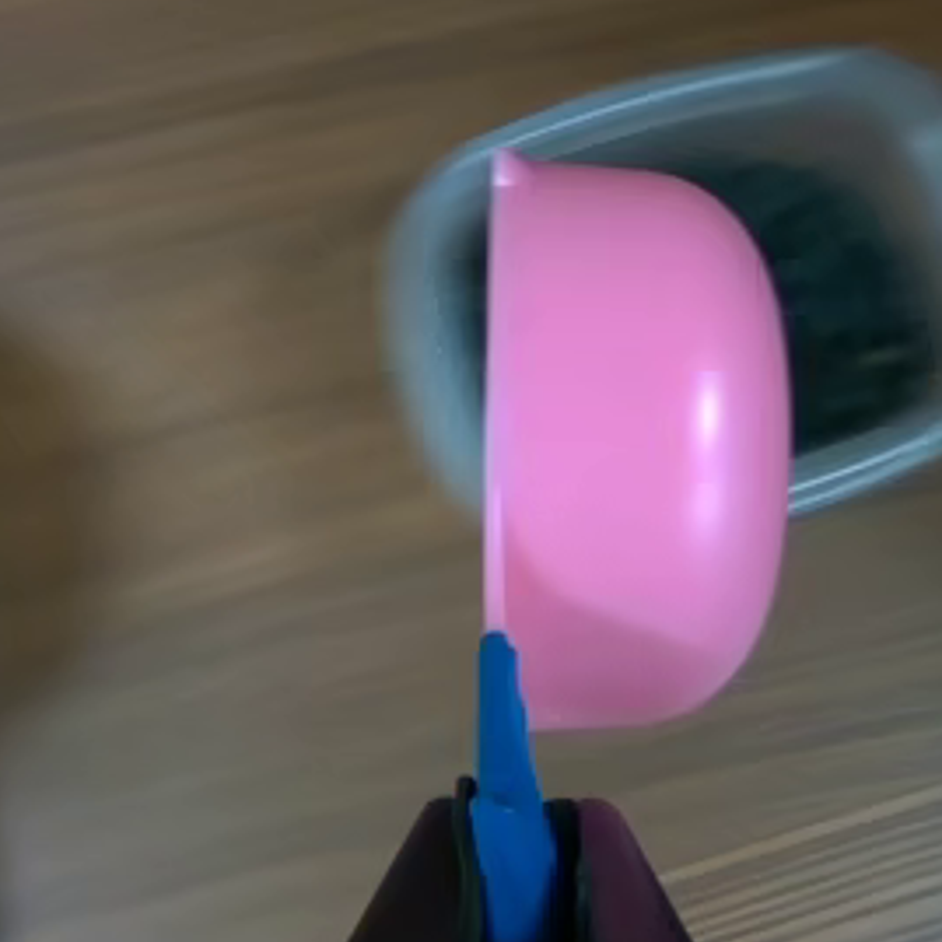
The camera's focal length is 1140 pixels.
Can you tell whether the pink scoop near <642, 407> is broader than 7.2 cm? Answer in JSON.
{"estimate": false}
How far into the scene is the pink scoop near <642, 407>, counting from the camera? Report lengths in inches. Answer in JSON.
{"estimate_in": 4.8}
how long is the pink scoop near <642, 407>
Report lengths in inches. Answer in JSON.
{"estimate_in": 2.6}
